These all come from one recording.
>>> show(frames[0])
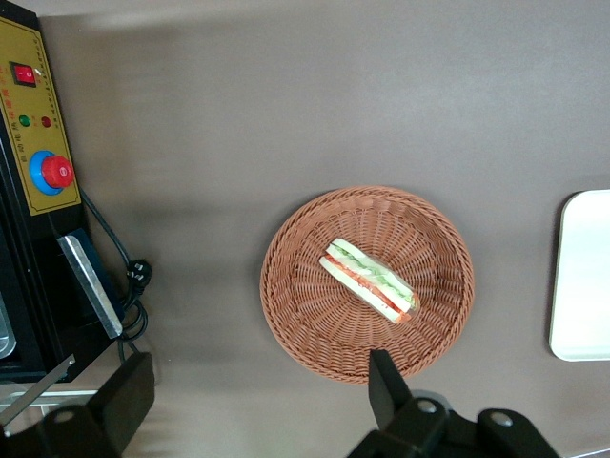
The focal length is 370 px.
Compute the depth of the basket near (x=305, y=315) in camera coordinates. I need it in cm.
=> 56.8
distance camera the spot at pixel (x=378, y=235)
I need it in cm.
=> 53.0
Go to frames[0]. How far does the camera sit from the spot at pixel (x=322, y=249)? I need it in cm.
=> 54.2
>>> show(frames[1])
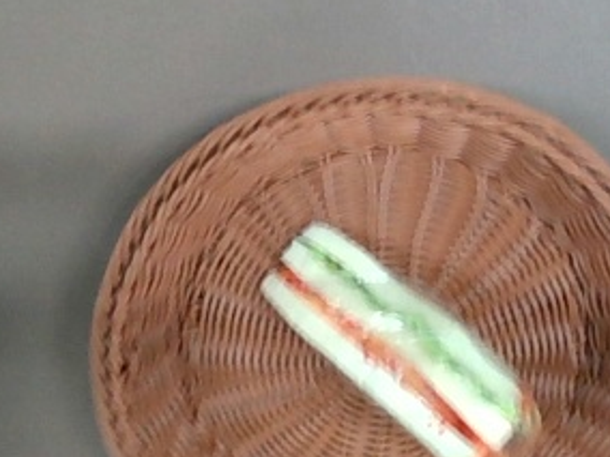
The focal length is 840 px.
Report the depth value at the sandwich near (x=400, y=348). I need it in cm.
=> 37.5
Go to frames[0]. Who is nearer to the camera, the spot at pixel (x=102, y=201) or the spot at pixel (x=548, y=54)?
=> spot at pixel (x=548, y=54)
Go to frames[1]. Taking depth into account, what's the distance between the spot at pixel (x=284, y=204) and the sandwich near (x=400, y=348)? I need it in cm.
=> 10.4
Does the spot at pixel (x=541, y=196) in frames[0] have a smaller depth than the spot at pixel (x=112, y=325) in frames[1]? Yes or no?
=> no
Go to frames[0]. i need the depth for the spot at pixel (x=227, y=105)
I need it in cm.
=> 51.1
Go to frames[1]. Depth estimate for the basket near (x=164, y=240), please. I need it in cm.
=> 40.8
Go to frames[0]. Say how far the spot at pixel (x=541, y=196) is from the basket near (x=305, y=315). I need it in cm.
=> 38.0
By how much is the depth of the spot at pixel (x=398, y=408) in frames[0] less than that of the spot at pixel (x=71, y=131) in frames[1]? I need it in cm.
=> 33.0
